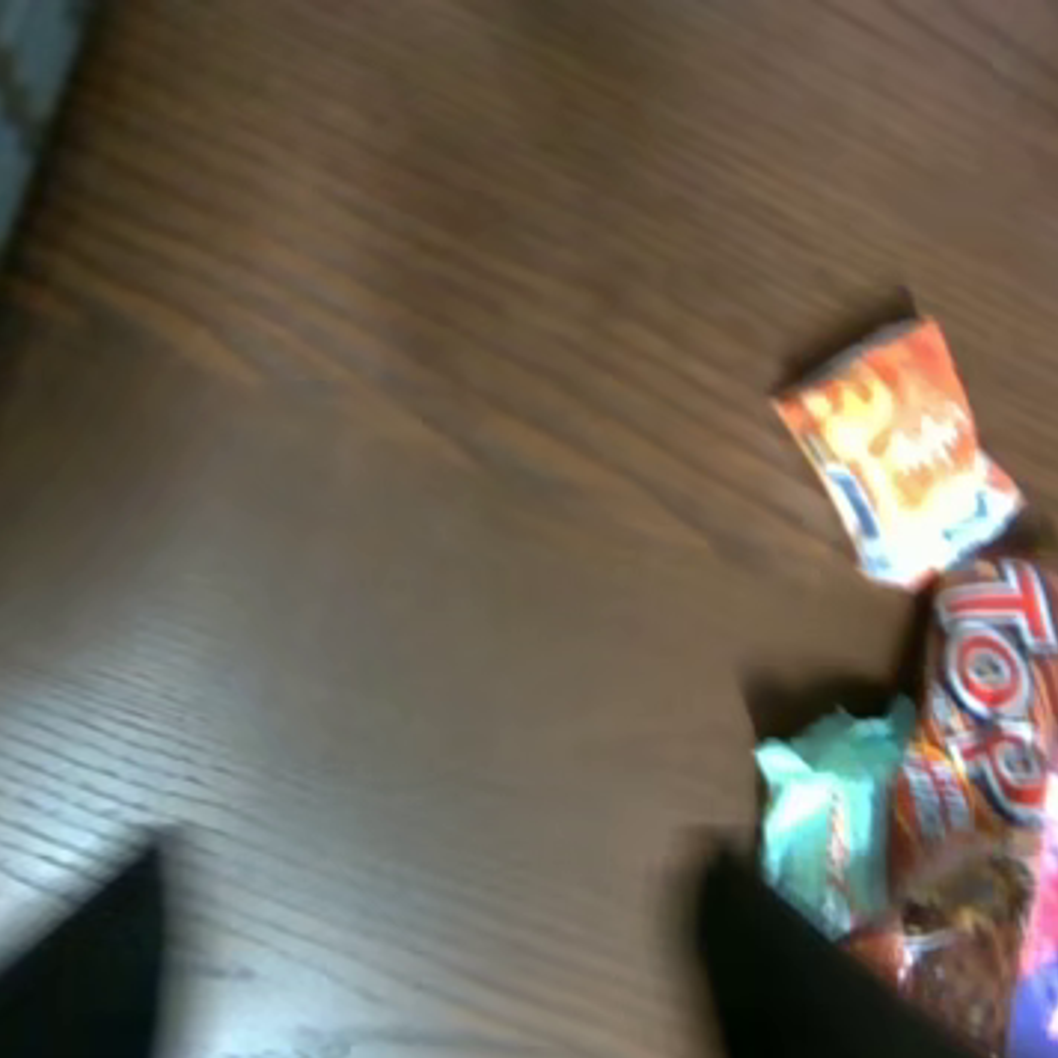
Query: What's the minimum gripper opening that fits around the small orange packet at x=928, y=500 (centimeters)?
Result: 5.0 centimeters.
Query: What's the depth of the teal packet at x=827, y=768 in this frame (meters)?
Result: 0.305 meters.
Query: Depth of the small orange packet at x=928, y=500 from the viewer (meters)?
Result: 0.310 meters.
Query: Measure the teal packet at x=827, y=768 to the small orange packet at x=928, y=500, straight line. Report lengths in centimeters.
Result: 9.2 centimeters.
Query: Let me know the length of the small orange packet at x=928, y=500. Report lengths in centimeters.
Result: 7.8 centimeters.
